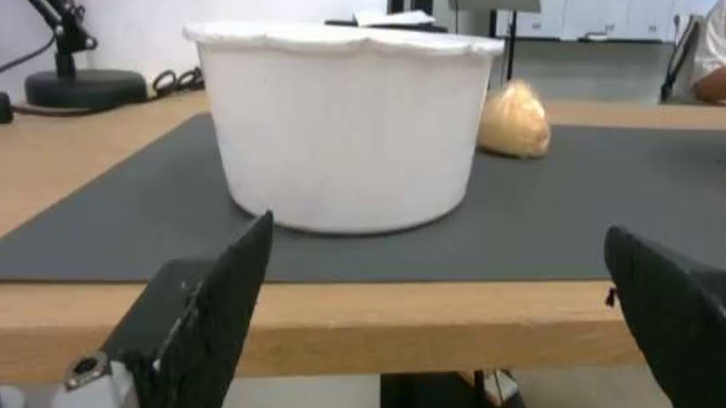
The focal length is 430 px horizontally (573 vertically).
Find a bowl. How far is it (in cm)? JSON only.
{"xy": [342, 126], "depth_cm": 27.1}
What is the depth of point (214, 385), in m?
0.10
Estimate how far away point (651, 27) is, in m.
2.86
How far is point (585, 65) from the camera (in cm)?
302.2
